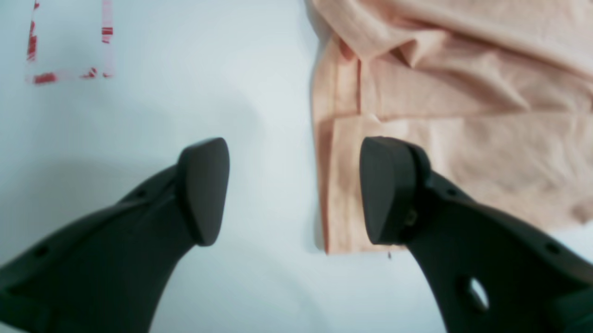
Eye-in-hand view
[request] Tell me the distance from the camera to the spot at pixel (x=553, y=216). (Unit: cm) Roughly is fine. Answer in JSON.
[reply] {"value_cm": 19}
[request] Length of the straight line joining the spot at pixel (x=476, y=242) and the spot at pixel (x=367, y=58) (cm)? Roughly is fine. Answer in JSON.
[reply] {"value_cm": 17}
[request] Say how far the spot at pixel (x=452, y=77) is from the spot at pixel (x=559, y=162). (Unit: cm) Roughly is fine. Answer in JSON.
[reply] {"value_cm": 10}
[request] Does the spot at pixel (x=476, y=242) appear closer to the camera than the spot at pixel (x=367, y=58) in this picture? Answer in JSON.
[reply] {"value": true}
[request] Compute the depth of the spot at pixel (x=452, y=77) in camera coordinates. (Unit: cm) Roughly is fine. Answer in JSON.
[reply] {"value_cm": 20}
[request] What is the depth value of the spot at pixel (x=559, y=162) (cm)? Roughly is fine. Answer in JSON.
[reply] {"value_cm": 19}
